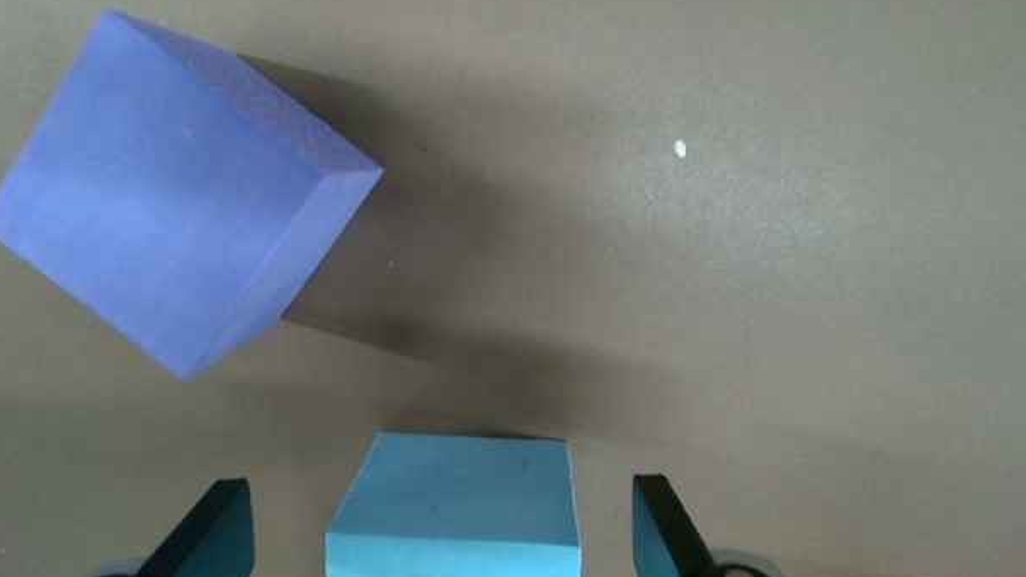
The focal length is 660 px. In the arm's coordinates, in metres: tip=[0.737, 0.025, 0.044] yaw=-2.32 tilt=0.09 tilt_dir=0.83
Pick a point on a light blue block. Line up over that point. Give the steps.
Light blue block: at (453, 540)
Where the gripper would land: (463, 418)
Gap right in the image: about 0.003 m
Gap up in the image: about -0.009 m
Image right, in the arm's axes = (cos(yaw), sin(yaw)) = (cos(-2.32), sin(-2.32)) = (-0.681, -0.732)
Image up, in the arm's axes = (-sin(yaw), cos(yaw)) = (0.732, -0.681)
Move = gap right * image right + gap up * image up = 0.003 * (-0.681, -0.732) + (-0.009) * (0.732, -0.681) = (-0.009, 0.004) m
Goal = tip + move = (0.737, 0.025) + (-0.009, 0.004) = (0.728, 0.029) m
Distance to move = sqrt((-0.009)^2 + 0.004^2) = 0.010 m
Lined up to begin with (within 0.02 m)? 0.010 < 0.02, so yes
